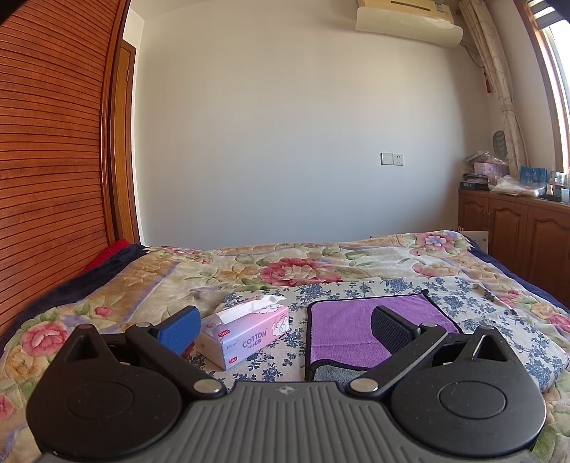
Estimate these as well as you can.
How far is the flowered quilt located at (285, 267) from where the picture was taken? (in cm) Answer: 90.7
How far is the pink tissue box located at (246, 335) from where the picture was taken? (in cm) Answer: 38.9
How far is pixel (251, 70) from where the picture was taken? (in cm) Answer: 156.4
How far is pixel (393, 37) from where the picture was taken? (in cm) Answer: 143.8
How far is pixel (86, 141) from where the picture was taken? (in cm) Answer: 67.8
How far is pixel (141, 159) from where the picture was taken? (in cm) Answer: 173.6
